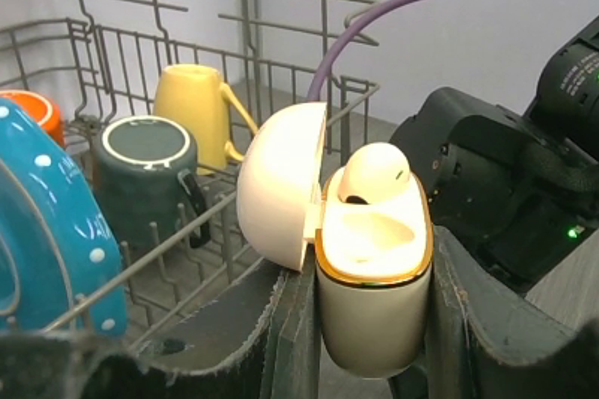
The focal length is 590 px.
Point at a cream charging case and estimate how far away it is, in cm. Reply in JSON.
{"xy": [374, 248], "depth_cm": 10.8}
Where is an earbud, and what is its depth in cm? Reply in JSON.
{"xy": [377, 171], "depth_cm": 11.7}
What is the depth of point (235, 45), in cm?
98.5
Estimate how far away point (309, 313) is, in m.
0.104
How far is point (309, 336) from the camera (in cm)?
10.6
